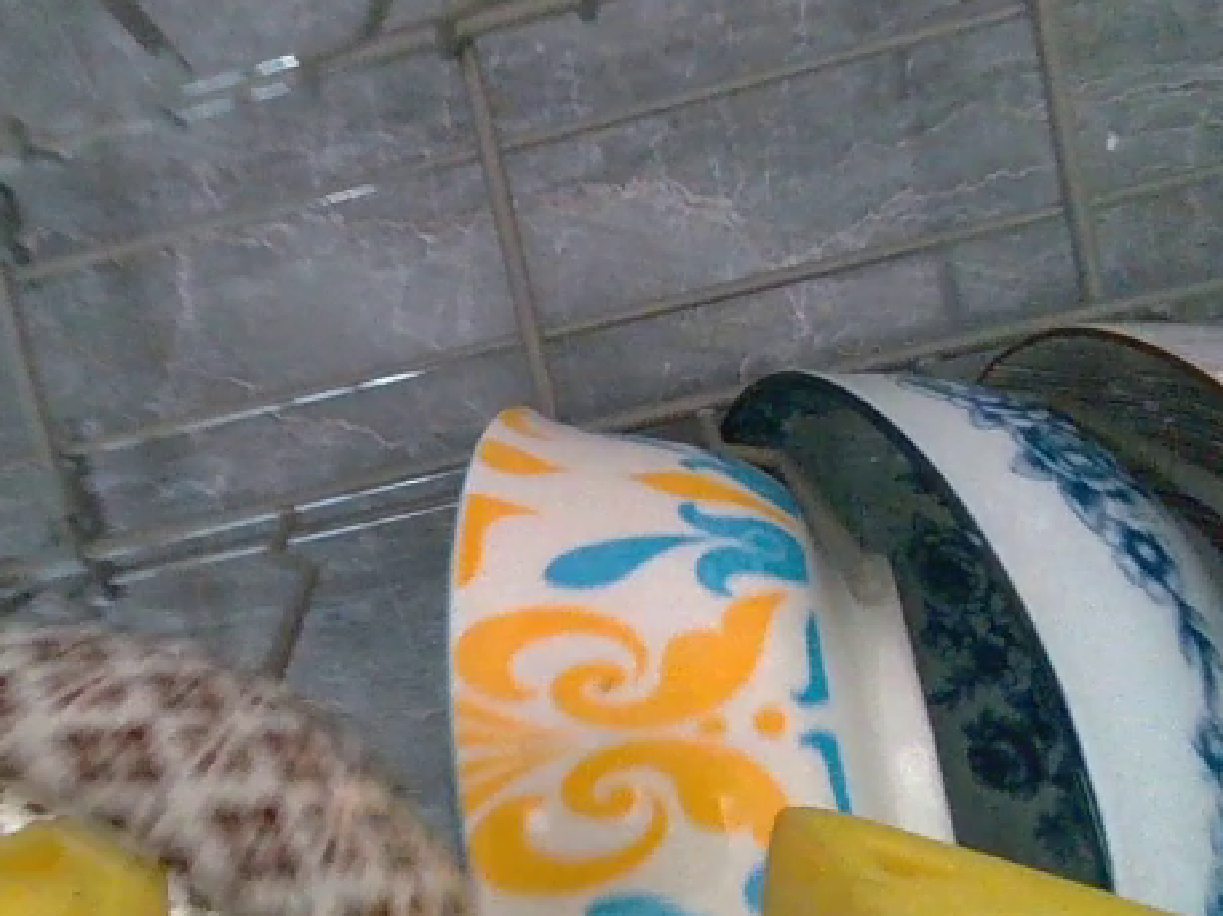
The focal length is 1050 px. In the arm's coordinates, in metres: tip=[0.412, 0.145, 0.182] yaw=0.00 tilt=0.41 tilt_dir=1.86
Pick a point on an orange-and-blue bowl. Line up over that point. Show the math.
Orange-and-blue bowl: at (642, 717)
Where the gripper would land: (501, 738)
Offset right in the image ≈ 0.017 m
Offset up in the image ≈ 0.002 m
Image right, in the arm's axes = (cos(yaw), sin(yaw)) = (cos(0.00), sin(0.00)) = (1.000, 0.000)
Image up, in the arm's axes = (-sin(yaw), cos(yaw)) = (0.000, 1.000)
Move = offset right · image right + offset up · image up = 0.017 · (1.000, 0.000) + 0.002 · (0.000, 1.000) = (0.017, 0.002) m
New position = tip + move = (0.412, 0.145) + (0.017, 0.002) = (0.429, 0.147) m
Length of the move = √(0.017² + 0.002²) = 0.017 m
Lined up before moving (within 0.02 m)? 0.017 < 0.02, so yes
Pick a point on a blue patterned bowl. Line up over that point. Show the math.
Blue patterned bowl: at (1069, 607)
Where the gripper would land: (501, 738)
Offset right in the image ≈ 0.065 m
Offset up in the image ≈ 0.017 m
Image right, in the arm's axes = (cos(yaw), sin(yaw)) = (cos(0.00), sin(0.00)) = (1.000, 0.000)
Image up, in the arm's axes = (-sin(yaw), cos(yaw)) = (0.000, 1.000)
Move = offset right · image right + offset up · image up = 0.065 · (1.000, 0.000) + 0.017 · (0.000, 1.000) = (0.065, 0.017) m
New position = tip + move = (0.412, 0.145) + (0.065, 0.017) = (0.477, 0.162) m
Length of the move = √(0.065² + 0.017²) = 0.067 m
Lined up before moving (within 0.02 m)? 0.067 ≥ 0.02, so no
